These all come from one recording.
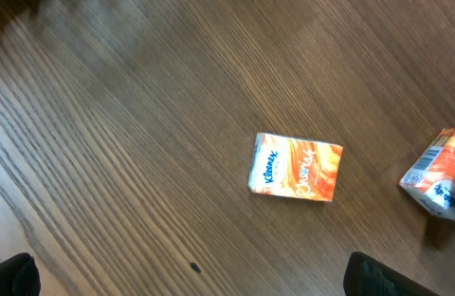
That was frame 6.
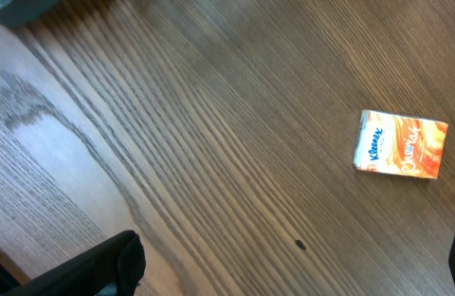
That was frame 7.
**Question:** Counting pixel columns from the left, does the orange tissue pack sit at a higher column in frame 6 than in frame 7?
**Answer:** No.

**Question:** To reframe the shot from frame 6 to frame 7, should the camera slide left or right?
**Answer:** Left.

